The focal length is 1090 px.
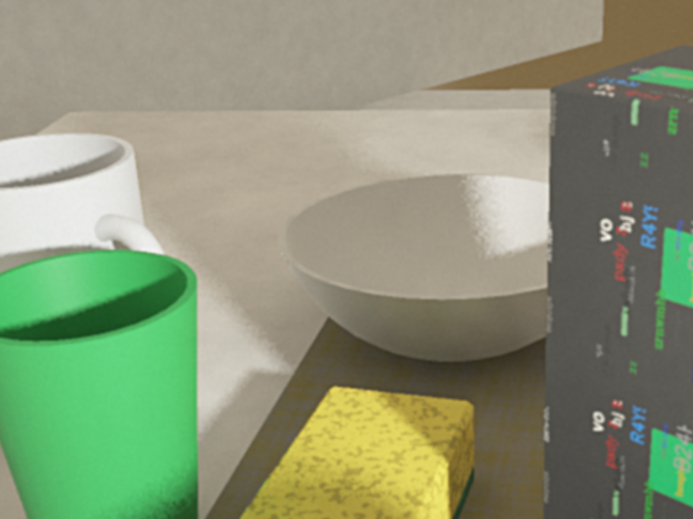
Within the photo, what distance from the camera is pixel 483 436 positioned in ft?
1.440

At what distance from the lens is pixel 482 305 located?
1.450 ft

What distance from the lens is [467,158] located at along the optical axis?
0.790m

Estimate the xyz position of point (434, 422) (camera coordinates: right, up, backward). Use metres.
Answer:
(0.031, -0.058, -0.387)

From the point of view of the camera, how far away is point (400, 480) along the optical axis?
35.4cm

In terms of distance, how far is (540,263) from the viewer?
556mm

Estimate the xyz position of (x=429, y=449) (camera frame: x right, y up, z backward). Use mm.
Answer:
(28, -65, -370)

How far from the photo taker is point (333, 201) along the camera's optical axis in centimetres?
56.6

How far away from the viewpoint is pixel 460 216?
58.5 centimetres

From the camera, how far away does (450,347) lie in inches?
18.35

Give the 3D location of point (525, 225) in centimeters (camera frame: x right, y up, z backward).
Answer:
(9.5, 1.8, -57.1)

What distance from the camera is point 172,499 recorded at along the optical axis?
1.160 ft
